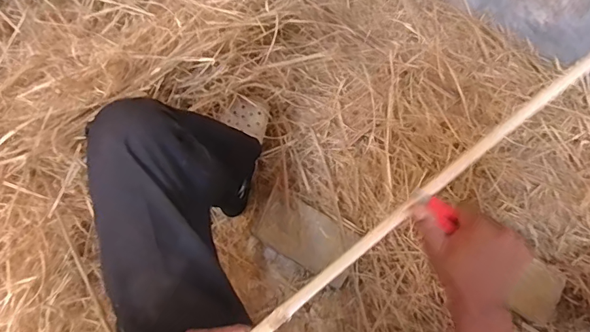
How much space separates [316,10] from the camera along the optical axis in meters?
1.038

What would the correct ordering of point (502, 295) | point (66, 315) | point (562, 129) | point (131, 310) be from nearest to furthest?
point (502, 295) → point (131, 310) → point (66, 315) → point (562, 129)

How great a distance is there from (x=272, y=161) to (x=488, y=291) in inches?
22.47

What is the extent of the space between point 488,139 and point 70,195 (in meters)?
0.569

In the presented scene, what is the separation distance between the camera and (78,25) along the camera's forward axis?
2.343ft

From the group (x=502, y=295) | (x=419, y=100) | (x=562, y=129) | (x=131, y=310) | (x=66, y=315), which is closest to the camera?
(x=502, y=295)

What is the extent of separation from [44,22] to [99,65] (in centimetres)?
15.4

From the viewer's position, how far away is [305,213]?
0.887m

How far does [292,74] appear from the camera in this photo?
36.96 inches

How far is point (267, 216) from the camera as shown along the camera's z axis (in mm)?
890

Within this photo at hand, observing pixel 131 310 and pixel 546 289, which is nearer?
pixel 131 310

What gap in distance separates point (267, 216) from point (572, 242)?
0.578 m

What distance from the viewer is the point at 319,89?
3.173ft

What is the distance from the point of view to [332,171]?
91.0 cm

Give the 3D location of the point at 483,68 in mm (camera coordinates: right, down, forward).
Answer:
(396, -205, 944)

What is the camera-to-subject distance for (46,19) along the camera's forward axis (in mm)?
726

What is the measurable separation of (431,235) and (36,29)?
2.139 feet

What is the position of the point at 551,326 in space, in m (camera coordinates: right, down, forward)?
(0.466, 0.291, 0.813)

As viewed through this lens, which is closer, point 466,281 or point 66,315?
point 466,281

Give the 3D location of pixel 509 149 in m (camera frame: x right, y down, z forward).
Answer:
(0.410, -0.032, 0.859)

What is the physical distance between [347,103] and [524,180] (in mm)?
376

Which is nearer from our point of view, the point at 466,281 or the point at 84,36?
the point at 466,281

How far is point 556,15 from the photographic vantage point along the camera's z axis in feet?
2.796
